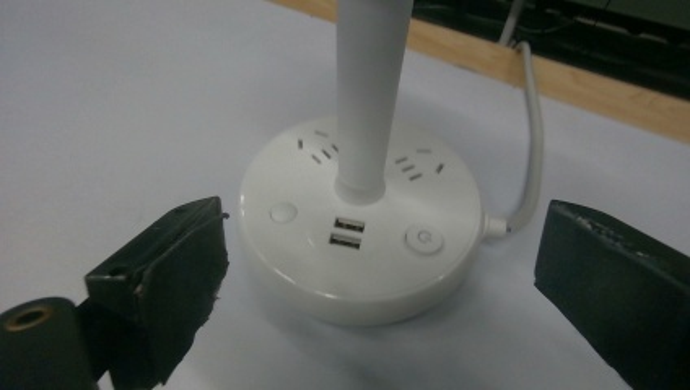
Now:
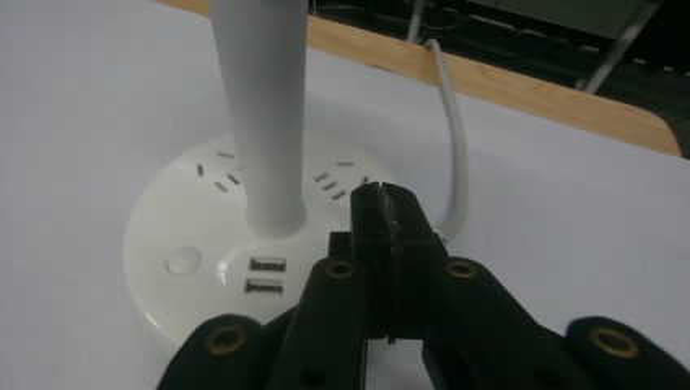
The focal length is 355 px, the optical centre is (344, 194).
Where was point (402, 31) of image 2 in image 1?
[495, 33]
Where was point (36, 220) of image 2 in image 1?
[173, 172]
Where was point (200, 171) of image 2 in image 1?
[300, 145]
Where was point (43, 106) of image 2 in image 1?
[180, 85]
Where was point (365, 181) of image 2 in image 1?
[440, 167]
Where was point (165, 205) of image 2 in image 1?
[271, 169]
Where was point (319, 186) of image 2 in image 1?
[399, 167]
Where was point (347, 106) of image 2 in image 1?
[430, 102]
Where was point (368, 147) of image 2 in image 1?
[446, 140]
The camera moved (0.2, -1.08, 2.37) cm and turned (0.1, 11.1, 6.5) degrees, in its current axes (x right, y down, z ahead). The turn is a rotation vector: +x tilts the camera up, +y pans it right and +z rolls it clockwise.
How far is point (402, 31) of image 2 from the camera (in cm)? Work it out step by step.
Match in image 1: (495, 33)
Lens distortion: small
Without the rotation = (495, 33) rotated by (-0.1, -11.1, -6.5) degrees = (402, 31)
Parallax in x = 402 - 402 = 0 px, too small to triangulate
Depth ≈ 171.4 cm
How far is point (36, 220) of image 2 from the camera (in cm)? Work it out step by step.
Match in image 1: (173, 172)
Lens distortion: small
Without the rotation = (173, 172) rotated by (-0.1, -11.1, -6.5) degrees = (77, 196)
Parallax in x = 77 - 36 = 41 px
Pixels from centre = 77 - 344 = -267 px
Depth = (focal length * move right - pixels from centre * move ahead) / parallax = (355 * 0.2 - (-267) * 2.37) / 41 = (71 - (-632.79)) / 41 = 703.79 / 41 = 17.2 cm
